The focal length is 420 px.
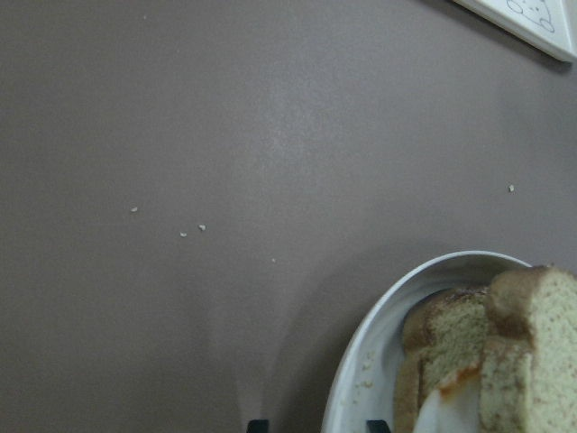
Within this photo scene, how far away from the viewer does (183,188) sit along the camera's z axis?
18.4 centimetres

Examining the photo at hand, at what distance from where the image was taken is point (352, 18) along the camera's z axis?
0.871 feet

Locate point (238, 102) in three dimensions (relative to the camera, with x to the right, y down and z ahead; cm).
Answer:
(-2.5, -5.8, 21.0)

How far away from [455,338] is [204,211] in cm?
12.6

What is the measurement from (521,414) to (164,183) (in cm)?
16.1

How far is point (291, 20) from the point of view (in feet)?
0.796

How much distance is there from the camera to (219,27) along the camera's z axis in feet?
0.719

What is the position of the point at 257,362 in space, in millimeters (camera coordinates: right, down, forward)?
(-13, 60, 175)

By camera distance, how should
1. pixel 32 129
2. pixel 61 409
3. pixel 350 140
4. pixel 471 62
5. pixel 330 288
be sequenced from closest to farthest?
pixel 61 409, pixel 32 129, pixel 330 288, pixel 350 140, pixel 471 62

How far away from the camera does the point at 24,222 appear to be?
0.508ft

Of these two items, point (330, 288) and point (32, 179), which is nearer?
point (32, 179)

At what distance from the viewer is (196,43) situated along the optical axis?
21.0cm

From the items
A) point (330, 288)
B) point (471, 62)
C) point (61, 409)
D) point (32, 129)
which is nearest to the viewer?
point (61, 409)

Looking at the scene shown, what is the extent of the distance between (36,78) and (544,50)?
37.4 centimetres

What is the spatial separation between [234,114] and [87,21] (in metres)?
0.077

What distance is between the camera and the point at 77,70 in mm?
180

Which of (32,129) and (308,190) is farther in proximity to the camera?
(308,190)

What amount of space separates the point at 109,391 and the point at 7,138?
10.3 cm

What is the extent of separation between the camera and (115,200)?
171 millimetres

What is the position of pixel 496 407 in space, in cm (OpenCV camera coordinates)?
(7.3, 6.7, 14.8)

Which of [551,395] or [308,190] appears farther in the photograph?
[308,190]

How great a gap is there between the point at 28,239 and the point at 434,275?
0.578 ft

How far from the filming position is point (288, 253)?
196mm
